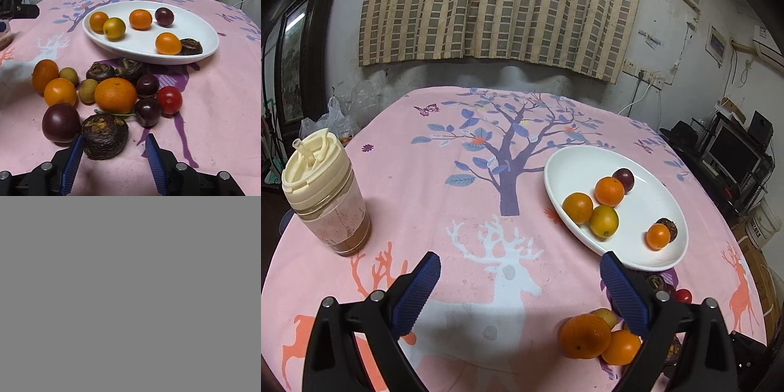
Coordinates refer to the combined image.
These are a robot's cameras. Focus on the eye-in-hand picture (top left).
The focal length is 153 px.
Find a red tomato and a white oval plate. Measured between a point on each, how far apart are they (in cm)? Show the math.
Red tomato: at (169, 99), depth ≈ 14.3 cm
White oval plate: at (200, 29), depth ≈ 26.0 cm
Offset in the image plane ≈ 19.5 cm
Depth offset = 26.0 - 14.3 = 11.7 cm
Total distance = sqrt(offset in the image plane^2 + depth offset^2) = sqrt(19.5^2 + 11.7^2) = 22.7 cm
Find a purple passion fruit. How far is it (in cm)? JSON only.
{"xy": [61, 122], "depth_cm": 12.6}
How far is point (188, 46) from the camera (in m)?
0.200
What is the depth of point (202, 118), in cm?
15.2
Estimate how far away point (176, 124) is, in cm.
15.2
